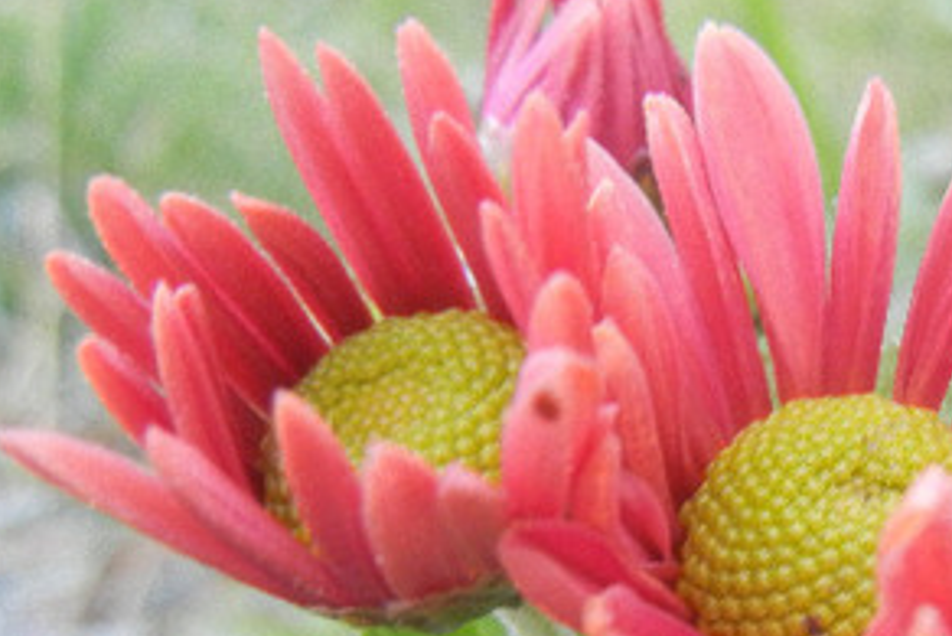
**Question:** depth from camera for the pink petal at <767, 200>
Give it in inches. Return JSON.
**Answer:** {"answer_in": 4.9}

